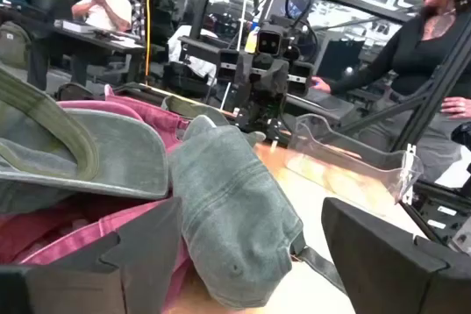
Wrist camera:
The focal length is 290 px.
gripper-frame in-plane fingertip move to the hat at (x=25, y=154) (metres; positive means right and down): [-0.217, 0.042]
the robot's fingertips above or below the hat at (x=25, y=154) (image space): below
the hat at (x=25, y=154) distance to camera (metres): 0.298
